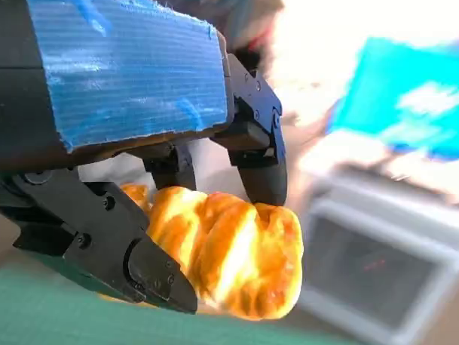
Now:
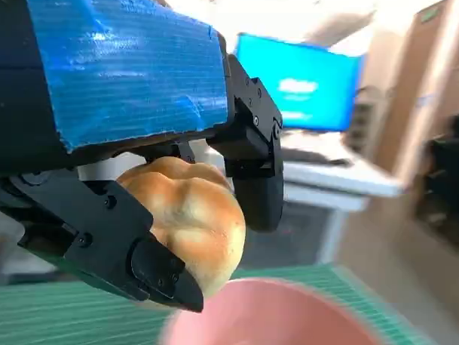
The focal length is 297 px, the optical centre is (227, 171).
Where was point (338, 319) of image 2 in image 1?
out of view
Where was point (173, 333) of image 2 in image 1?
out of view
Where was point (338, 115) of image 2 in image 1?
out of view
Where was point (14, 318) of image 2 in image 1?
[40, 338]
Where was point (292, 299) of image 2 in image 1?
out of view
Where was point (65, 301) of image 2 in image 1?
[99, 330]
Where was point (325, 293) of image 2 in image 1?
out of view
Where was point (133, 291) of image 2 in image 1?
on the gripper
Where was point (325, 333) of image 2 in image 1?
out of view
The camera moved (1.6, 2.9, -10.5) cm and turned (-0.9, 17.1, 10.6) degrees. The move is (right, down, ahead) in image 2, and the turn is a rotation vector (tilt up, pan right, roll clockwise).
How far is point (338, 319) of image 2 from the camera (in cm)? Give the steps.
Match in image 1: out of view, so can't triangulate
Depth: about 30.3 cm
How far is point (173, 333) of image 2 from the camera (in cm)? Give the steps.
Match in image 1: out of view, so can't triangulate
Depth: about 25.5 cm
